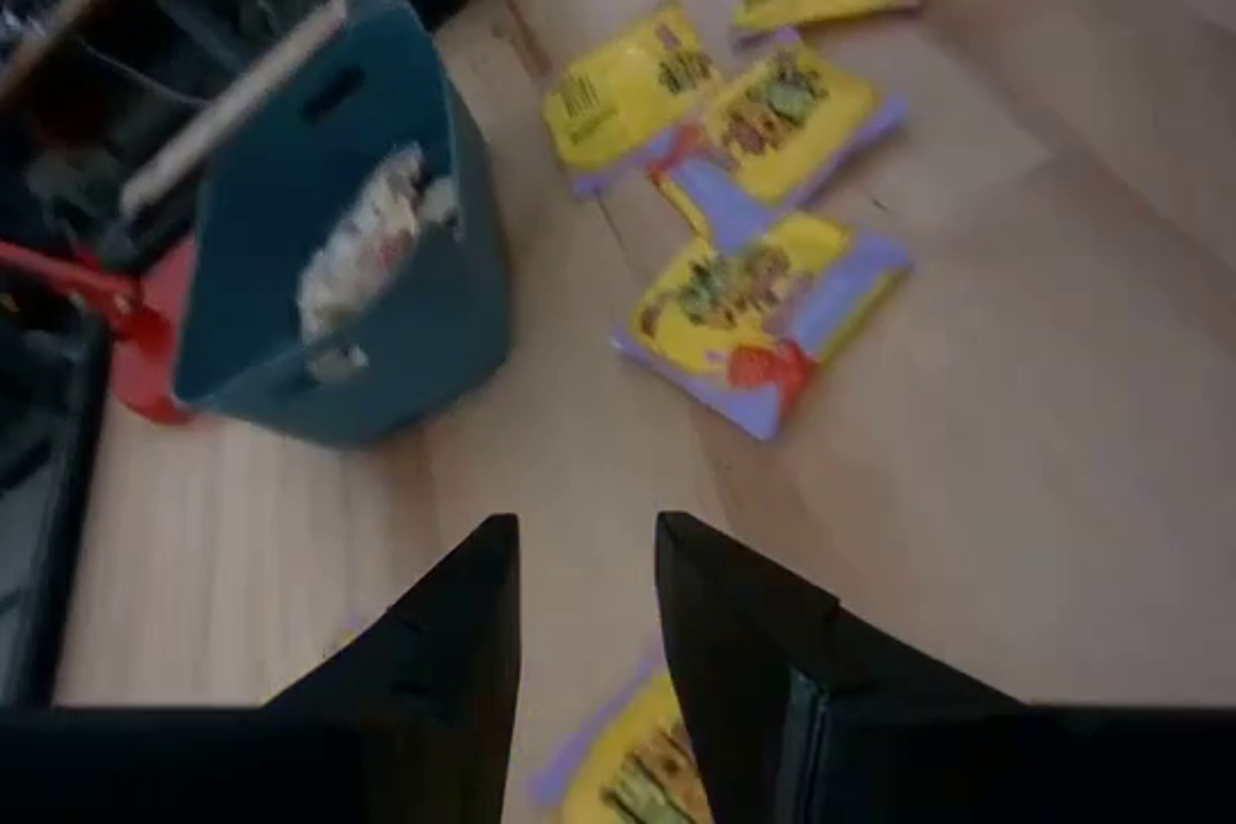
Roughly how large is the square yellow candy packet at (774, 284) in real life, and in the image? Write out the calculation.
Real size: about 7.6 cm
Endpoints: (688, 391), (825, 221)
Size in pixels = sqrt((825 - 688)^2 + (391 - 221)^2) = 218 px
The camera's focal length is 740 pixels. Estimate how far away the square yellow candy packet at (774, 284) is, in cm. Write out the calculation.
Depth = focal length * real size / size in pixels = 740 * 7.6 / 218 = 25.8 cm
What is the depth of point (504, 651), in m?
0.08
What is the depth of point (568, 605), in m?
0.25
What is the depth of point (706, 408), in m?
0.26
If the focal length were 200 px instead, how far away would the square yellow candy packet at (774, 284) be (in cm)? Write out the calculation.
Depth = focal length * real size / size in pixels = 200 * 7.6 / 218 = 7.0 cm
